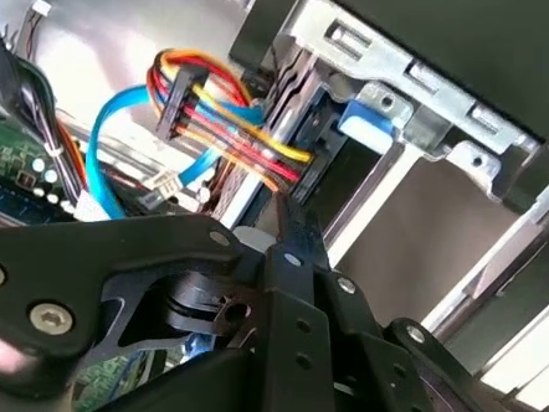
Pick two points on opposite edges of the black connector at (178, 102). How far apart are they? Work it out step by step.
Real span ≈ 2.5 cm
Opposite edges: (162, 138), (196, 66)
Span in the image = √((196 - 162)² + (138 - 66)²) = 80 px
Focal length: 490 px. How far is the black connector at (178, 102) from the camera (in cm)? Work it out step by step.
Distance = focal length × real span / span in the image = 490 × 2.5 / 80 = 15.3 cm
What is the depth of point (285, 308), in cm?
9.5
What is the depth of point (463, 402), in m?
0.10
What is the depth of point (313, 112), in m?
0.16
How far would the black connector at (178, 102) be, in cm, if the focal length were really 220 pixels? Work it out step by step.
Distance = focal length × real span / span in the image = 220 × 2.5 / 80 = 6.9 cm
